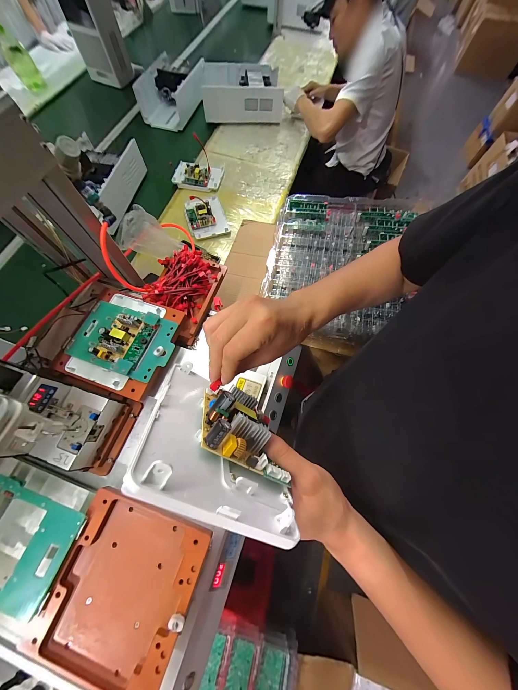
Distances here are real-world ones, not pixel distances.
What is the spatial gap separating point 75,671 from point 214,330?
507 mm

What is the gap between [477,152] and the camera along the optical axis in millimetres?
1855

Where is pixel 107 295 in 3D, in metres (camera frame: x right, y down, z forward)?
(-0.335, -0.108, 0.517)

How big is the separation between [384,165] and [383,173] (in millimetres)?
43

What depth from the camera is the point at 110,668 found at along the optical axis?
32.1 centimetres

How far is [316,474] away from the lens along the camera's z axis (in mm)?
220

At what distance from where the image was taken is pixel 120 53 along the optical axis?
112.8 centimetres

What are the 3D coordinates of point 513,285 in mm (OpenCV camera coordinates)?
(220, -51, 202)

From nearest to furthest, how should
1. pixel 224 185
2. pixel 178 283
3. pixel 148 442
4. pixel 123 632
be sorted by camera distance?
1. pixel 148 442
2. pixel 123 632
3. pixel 178 283
4. pixel 224 185

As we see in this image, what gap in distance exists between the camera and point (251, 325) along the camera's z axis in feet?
0.721

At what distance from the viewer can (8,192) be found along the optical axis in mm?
393

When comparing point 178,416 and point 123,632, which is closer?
point 178,416

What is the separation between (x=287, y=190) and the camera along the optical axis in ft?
3.062

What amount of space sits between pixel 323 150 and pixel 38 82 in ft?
4.863

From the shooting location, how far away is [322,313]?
0.953 feet

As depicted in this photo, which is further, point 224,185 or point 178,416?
point 224,185

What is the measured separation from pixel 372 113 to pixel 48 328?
1.375 meters

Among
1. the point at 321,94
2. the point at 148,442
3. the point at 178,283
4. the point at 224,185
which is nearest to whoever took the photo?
the point at 148,442

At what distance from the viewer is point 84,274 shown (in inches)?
23.56

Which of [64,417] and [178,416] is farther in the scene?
[64,417]

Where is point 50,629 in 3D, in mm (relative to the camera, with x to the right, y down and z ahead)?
(-291, 398, 328)

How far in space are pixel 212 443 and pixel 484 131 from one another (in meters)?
2.870

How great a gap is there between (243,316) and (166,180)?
3.514 feet
